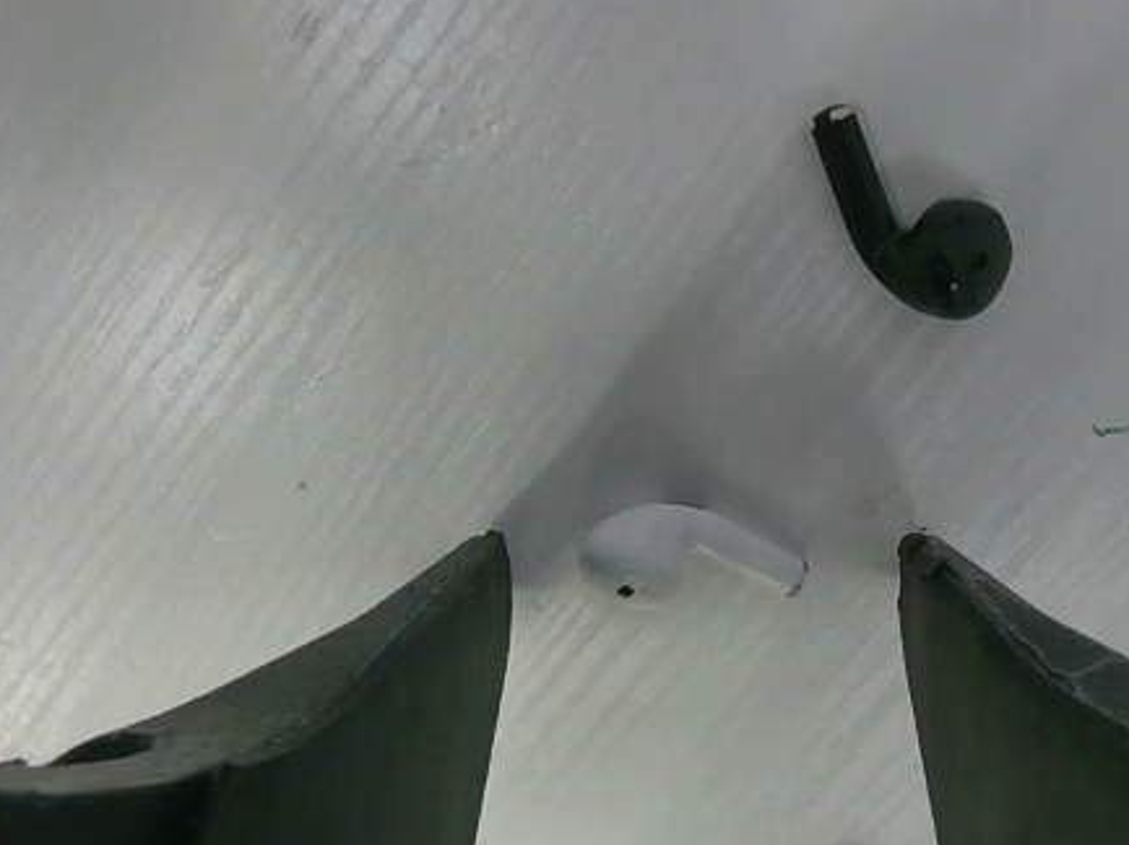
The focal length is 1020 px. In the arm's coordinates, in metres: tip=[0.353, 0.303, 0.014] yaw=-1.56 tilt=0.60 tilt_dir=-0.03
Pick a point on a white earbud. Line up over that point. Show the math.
White earbud: pixel (633, 555)
Going straight down, the gripper lands at: (705, 548)
Error right in the picture ≈ -0.011 m
Error up in the picture ≈ -0.001 m
Picture right, in the arm's axes = (cos(yaw), sin(yaw)) = (cos(-1.56), sin(-1.56)) = (0.011, -1.000)
Picture up, in the arm's axes = (-sin(yaw), cos(yaw)) = (1.000, 0.011)
Move = error right * picture right + error up * picture up = -0.011 * (0.011, -1.000) + (-0.001) * (1.000, 0.011) = (-0.001, 0.011) m
Target = tip + move = (0.353, 0.303) + (-0.001, 0.011) = (0.352, 0.314) m
Distance to move = sqrt((-0.001)^2 + 0.011^2) = 0.011 m
Already lined up (within 0.02 m)? 0.011 < 0.02, so yes
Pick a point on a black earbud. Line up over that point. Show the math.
Black earbud: pixel (945, 266)
Going straight down, the gripper lands at: (705, 548)
Error right in the picture ≈ 0.030 m
Error up in the picture ≈ 0.044 m
Picture right, in the arm's axes = (cos(yaw), sin(yaw)) = (cos(-1.56), sin(-1.56)) = (0.011, -1.000)
Picture up, in the arm's axes = (-sin(yaw), cos(yaw)) = (1.000, 0.011)
Move = error right * picture right + error up * picture up = 0.030 * (0.011, -1.000) + 0.044 * (1.000, 0.011) = (0.044, -0.030) m
Target = tip + move = (0.353, 0.303) + (0.044, -0.030) = (0.397, 0.273) m
Distance to move = sqrt(0.044^2 + (-0.030)^2) = 0.053 m
Already lined up (within 0.02 m)? 0.053 >= 0.02, so no
